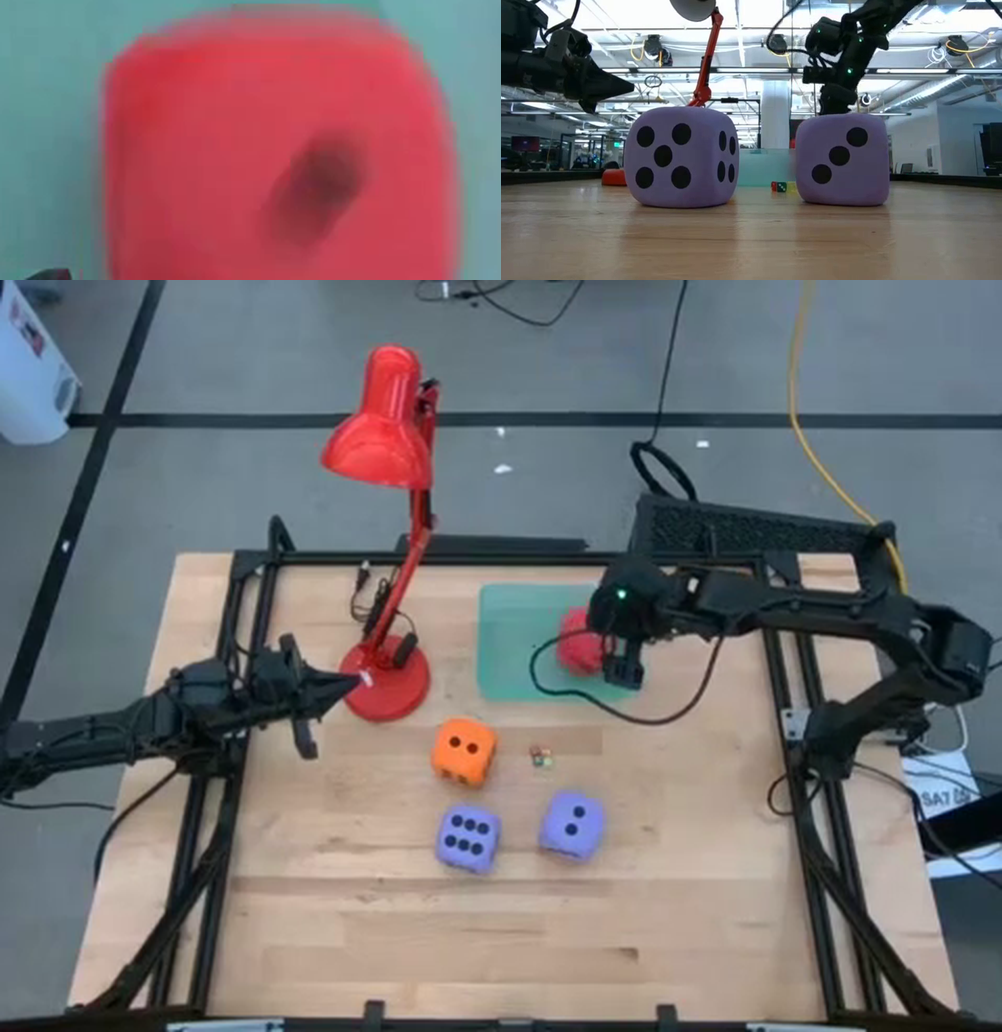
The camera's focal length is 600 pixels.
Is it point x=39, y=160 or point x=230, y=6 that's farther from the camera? Point x=230, y=6 is further away.
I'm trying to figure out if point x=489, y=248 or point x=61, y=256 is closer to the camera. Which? Point x=61, y=256, I think.
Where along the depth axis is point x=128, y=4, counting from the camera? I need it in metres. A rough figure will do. Approximately 0.22 m.
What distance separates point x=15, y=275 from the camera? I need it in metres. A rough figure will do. That's 0.19 m.
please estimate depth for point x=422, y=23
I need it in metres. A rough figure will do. The camera is 0.25 m from point x=422, y=23.
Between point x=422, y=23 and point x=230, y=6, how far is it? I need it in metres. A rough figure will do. approx 0.08 m
